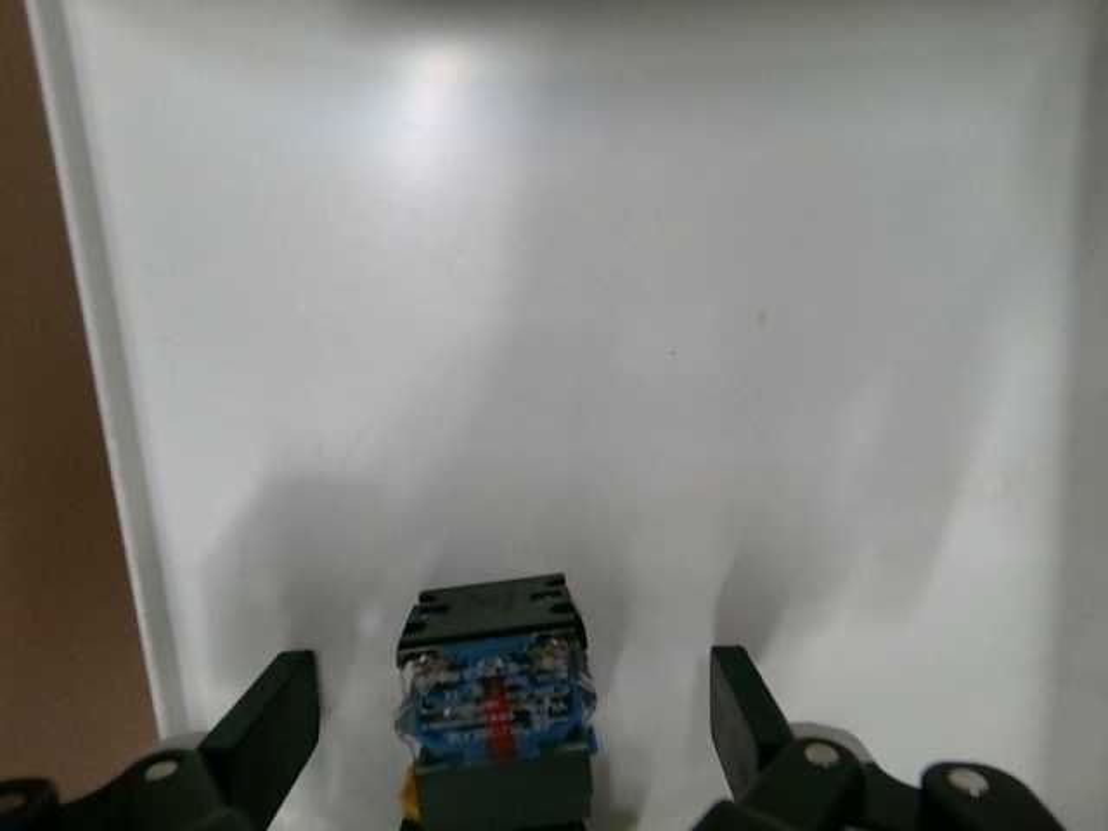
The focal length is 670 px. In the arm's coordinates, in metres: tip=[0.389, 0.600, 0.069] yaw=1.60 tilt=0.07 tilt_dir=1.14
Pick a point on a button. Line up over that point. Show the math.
Button: pixel (497, 702)
Going straight down, the gripper lands at: (513, 662)
Gap right in the picture ≈ -0.004 m
Gap up in the picture ≈ 0.013 m (measured in the arm's xy plane; from this camera angle, the point appears below the landing spot)
Picture right, in the arm's axes = (cos(yaw), sin(yaw)) = (cos(1.60), sin(1.60)) = (-0.029, 1.000)
Picture up, in the arm's axes = (-sin(yaw), cos(yaw)) = (-1.000, -0.029)
Move = gap right × picture right + gap up × picture up = -0.004 × (-0.029, 1.000) + 0.013 × (-1.000, -0.029) = (-0.013, -0.004) m
New position = tip + move = (0.389, 0.600) + (-0.013, -0.004) = (0.376, 0.596) m
Distance to move = √((-0.013)² + (-0.004)²) = 0.014 m
Already lined up (within 0.02 m)? 0.014 < 0.02, so yes
